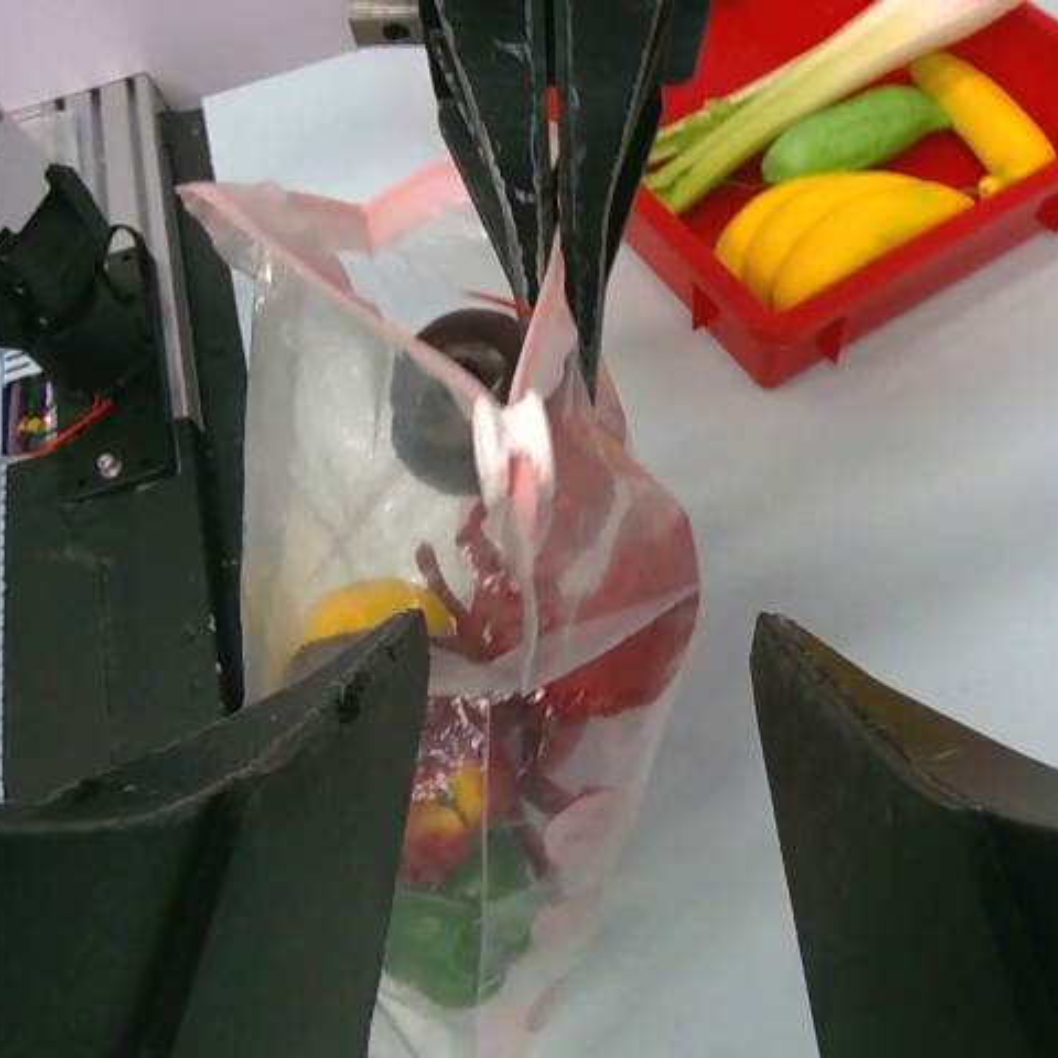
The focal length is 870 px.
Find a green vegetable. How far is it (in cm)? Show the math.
Location: (851, 133)
Edge pixels: (761, 173), (935, 103)
Apparent size = √((935 - 761)² + (173 - 103)²) = 188 px
Real size ≈ 12.7 cm
Depth = focal length · real size / apparent size = 870 · 12.7 / 188 = 58.8 cm
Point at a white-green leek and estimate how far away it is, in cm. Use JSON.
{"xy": [818, 71], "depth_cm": 54.3}
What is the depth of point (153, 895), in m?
0.060
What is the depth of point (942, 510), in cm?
46.5
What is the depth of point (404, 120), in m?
0.658
